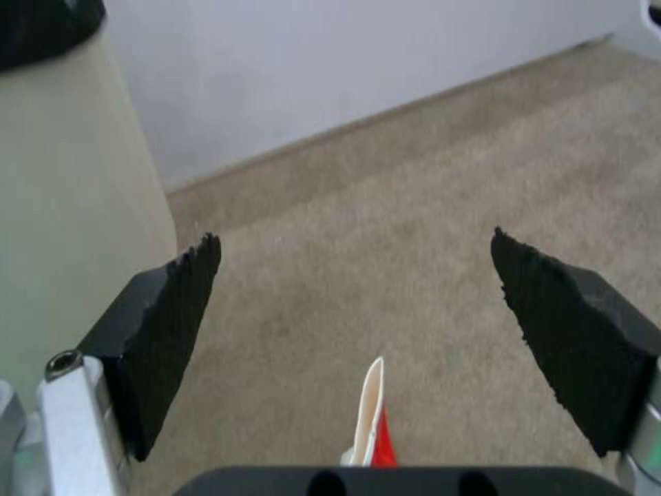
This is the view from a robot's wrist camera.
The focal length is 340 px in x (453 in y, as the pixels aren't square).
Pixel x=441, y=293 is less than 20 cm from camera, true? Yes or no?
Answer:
No
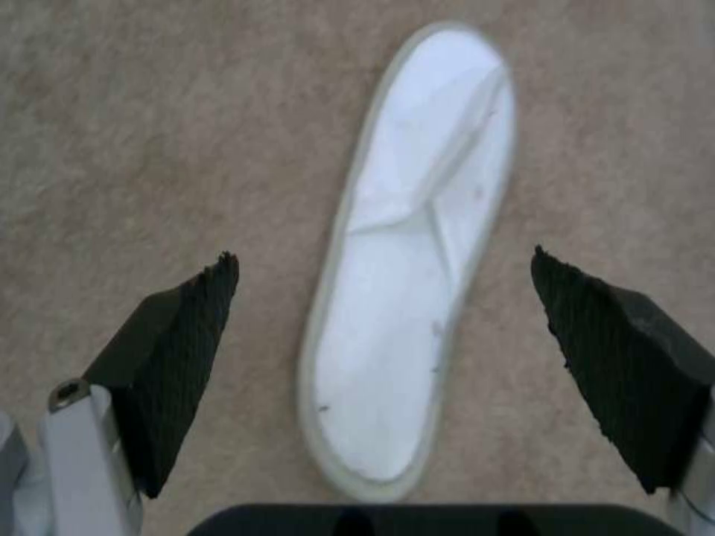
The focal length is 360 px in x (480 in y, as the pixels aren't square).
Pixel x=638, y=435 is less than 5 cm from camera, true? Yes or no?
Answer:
No
